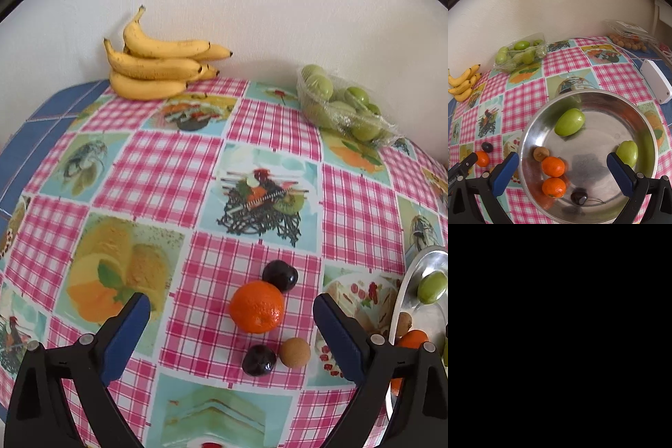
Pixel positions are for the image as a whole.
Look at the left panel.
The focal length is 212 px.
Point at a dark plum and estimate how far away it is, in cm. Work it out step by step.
Position in the image: (280, 276)
Endpoints: (265, 265), (295, 284)
Size in pixels = √((295 - 265)² + (284 - 265)²) = 36 px
True size ≈ 2.8 cm
Depth = focal length × true size / size in pixels = 212 × 2.8 / 36 = 16.5 cm
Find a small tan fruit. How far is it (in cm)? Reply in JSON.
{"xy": [294, 352], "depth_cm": 13.6}
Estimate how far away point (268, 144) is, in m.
0.241
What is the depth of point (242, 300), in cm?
14.2
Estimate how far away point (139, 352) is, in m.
0.146
